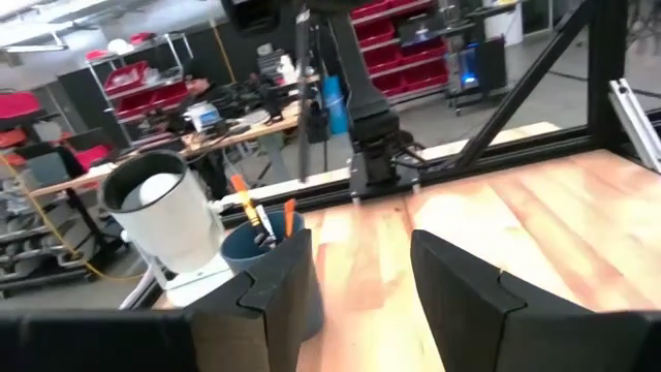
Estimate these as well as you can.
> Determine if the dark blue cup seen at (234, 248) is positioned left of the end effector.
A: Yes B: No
A
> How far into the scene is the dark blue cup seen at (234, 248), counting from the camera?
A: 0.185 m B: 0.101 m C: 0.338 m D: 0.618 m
C
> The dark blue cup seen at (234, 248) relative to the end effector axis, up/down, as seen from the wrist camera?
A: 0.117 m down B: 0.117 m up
A
